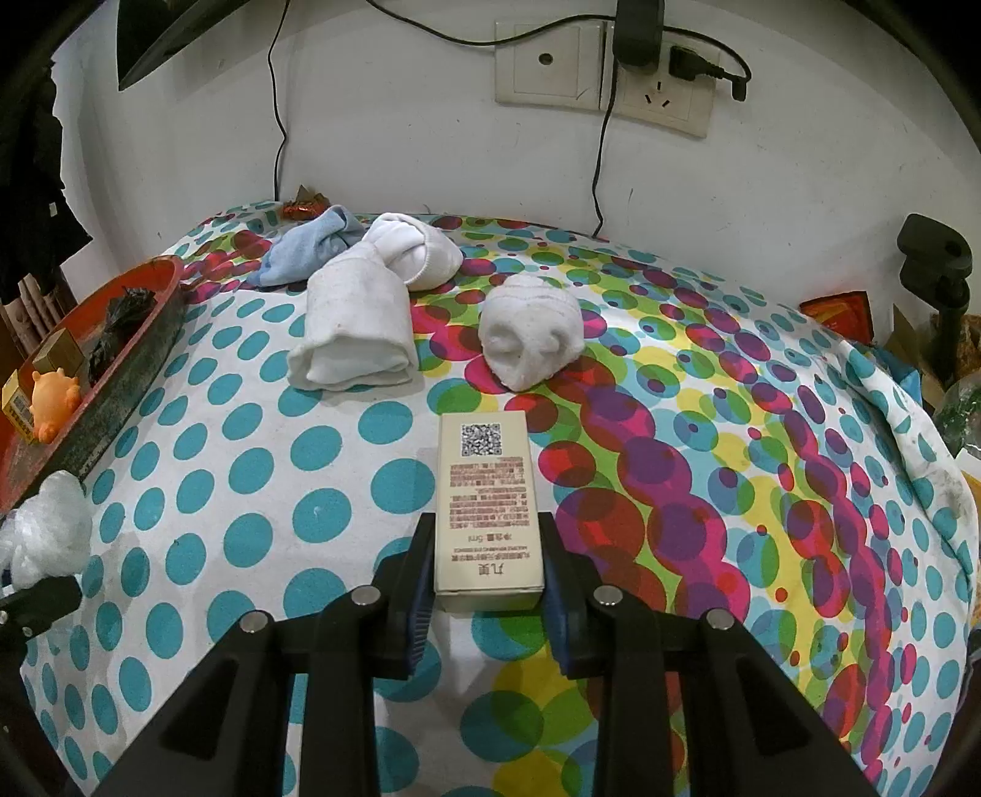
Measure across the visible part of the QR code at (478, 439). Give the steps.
True span ≈ 1.3 cm
Edge pixels: (461, 440), (501, 438)
Apparent span = √((501 − 461)² + (440 − 438)²) = 40 px
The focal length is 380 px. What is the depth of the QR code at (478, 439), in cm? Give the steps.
Depth = focal length × true span / apparent span = 380 × 1.3 / 40 = 12.3 cm
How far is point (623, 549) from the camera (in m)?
0.124
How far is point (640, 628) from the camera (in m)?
0.065
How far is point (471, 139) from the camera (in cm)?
26.1
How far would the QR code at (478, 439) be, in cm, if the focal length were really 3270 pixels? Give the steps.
Depth = focal length × true span / apparent span = 3270 × 1.3 / 40 = 106.3 cm
